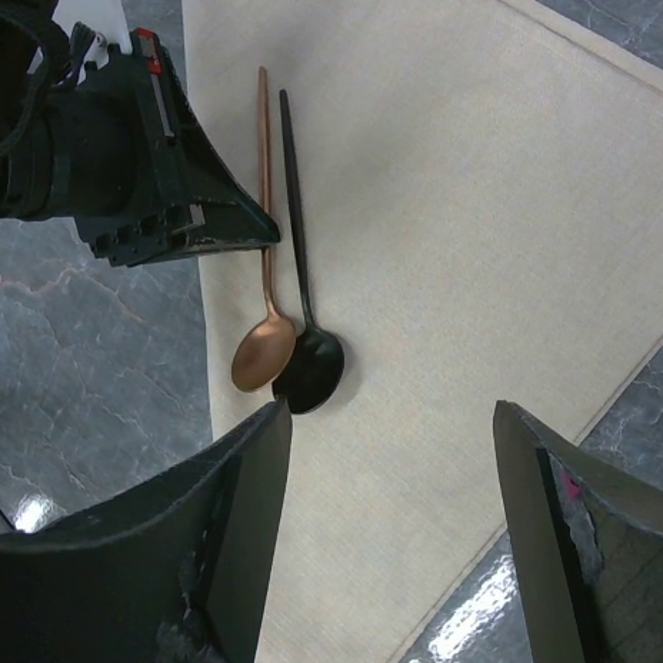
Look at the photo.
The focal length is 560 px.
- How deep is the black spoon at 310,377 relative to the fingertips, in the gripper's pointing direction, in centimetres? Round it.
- 11 cm
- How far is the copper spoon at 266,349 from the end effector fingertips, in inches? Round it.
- 8 in
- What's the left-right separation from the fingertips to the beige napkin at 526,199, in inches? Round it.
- right by 3 in
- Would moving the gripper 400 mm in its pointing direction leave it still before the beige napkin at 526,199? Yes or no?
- no
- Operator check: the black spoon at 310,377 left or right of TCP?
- left
